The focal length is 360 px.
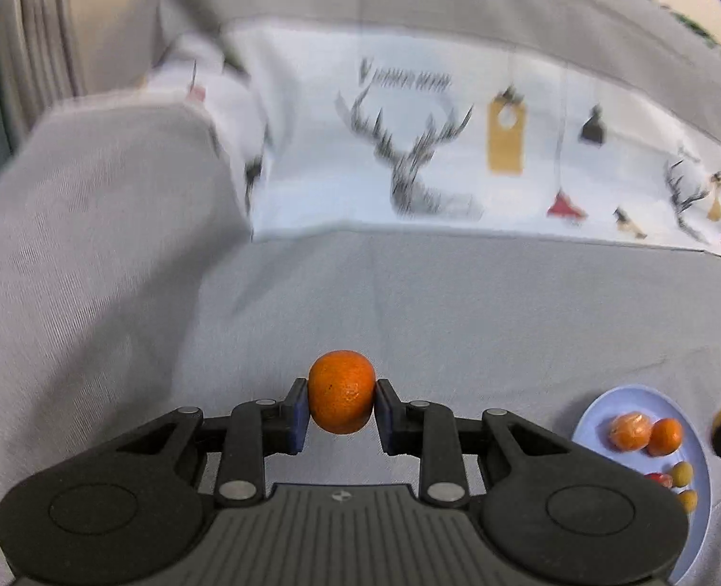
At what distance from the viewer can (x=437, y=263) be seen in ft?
1.206

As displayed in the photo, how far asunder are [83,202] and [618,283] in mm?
541

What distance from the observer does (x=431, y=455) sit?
75 millimetres

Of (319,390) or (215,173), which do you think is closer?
(319,390)

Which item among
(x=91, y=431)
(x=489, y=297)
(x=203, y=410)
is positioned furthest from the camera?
(x=489, y=297)

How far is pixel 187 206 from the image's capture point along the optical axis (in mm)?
229

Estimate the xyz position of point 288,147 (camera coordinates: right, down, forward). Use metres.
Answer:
(-0.090, -0.186, 0.419)

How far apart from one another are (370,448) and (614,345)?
0.279 m

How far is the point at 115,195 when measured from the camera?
6.85 inches

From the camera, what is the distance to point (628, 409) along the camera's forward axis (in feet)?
0.793

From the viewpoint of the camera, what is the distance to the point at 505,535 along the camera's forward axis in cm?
4.6

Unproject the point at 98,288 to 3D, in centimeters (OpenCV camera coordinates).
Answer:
(-13.0, -0.3, 14.1)

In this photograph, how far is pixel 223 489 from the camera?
58 mm

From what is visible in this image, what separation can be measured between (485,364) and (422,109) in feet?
1.125

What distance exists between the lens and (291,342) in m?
0.285

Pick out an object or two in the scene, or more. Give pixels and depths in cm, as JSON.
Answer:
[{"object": "grey sheet", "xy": [450, 308], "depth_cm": 32.8}]

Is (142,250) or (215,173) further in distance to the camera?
(215,173)

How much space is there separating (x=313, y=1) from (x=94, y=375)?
46.8cm
